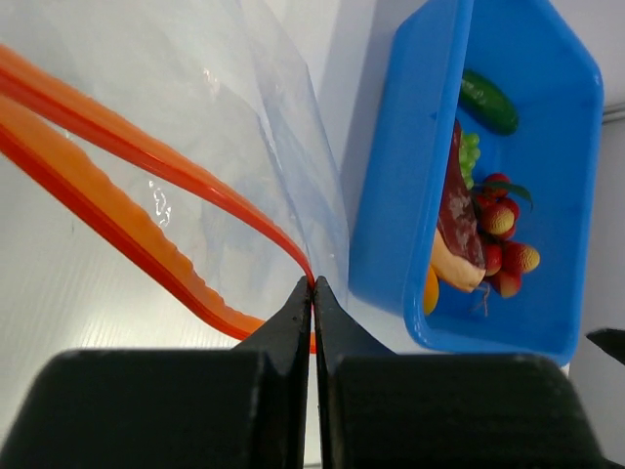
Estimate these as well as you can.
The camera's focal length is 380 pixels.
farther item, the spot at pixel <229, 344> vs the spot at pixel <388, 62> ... The spot at pixel <388, 62>.
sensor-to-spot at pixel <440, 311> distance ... 48 cm.
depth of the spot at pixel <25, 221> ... 25 cm.
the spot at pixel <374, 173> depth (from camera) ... 40 cm.
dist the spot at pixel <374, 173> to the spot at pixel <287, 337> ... 33 cm.
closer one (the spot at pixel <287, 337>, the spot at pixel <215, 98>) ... The spot at pixel <287, 337>.
